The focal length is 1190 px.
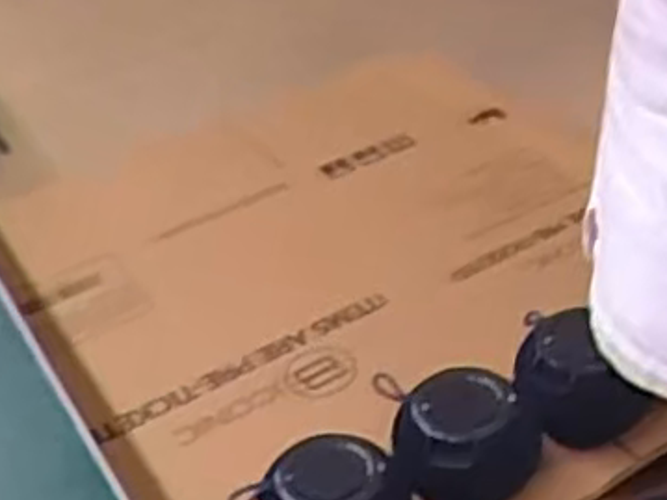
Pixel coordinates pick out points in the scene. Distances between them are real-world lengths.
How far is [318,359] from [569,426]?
321 millimetres

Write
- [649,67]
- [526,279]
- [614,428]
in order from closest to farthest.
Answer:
[649,67] → [614,428] → [526,279]

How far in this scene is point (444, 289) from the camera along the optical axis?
139.5 centimetres

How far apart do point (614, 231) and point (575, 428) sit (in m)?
0.46

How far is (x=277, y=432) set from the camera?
4.111 ft

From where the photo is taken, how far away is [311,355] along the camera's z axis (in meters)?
1.32

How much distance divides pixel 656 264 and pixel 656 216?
0.03 metres

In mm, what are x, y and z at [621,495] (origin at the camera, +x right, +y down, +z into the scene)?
(278, 238, 1129)

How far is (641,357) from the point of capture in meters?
0.68

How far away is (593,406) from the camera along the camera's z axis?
3.612ft

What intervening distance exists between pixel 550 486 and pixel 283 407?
0.31m

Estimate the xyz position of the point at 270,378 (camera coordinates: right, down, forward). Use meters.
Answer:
(-0.068, 0.139, 1.301)

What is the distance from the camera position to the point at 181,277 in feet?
4.81

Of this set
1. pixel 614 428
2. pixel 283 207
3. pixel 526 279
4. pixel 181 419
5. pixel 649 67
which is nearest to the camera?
pixel 649 67

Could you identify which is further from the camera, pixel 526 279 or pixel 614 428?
pixel 526 279

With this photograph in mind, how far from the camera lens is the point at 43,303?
1.48m

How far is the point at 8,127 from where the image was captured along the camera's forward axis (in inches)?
90.35

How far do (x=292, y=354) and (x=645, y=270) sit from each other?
69.9 cm

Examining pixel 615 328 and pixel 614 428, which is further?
pixel 614 428

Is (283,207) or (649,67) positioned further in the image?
(283,207)

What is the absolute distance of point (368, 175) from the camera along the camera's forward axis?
1.58m

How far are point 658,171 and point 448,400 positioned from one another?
0.47 metres

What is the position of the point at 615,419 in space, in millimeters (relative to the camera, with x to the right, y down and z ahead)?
(268, 161, 1108)
